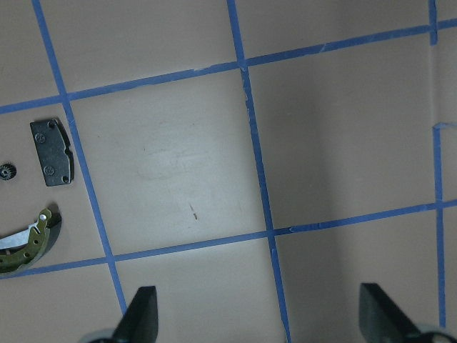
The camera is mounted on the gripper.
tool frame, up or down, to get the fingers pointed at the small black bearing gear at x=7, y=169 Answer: Up.
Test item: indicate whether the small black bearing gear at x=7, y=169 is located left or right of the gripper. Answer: Left.
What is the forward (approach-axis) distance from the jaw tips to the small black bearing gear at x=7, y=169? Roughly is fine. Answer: Roughly 30 centimeters.
